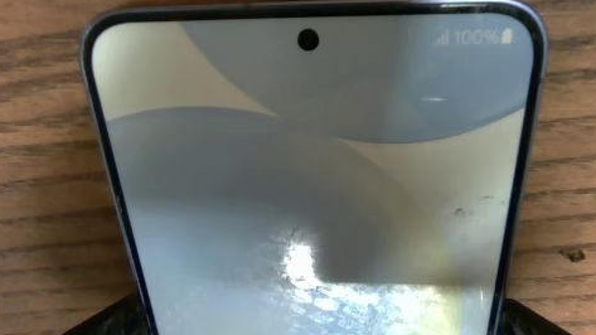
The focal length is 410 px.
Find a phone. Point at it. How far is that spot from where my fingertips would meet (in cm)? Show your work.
Where the fingertips would meet: at (324, 315), depth ≈ 9.5 cm
Phone: at (315, 125), depth ≈ 7.1 cm
Ahead = object depth - fingertip depth = 7.1 - 9.5 = -2.4 cm
Right of the fingertips ≈ -0.1 cm
Down from the fingertips ≈ -4.2 cm
Total distance = sqrt(ahead^2 + right^2 + down^2) = sqrt((-2.4)^2 + (-0.1)^2 + (-4.2)^2) = 4.8 cm
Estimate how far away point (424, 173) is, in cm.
7.4
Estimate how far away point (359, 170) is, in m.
0.074
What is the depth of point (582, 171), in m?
0.082
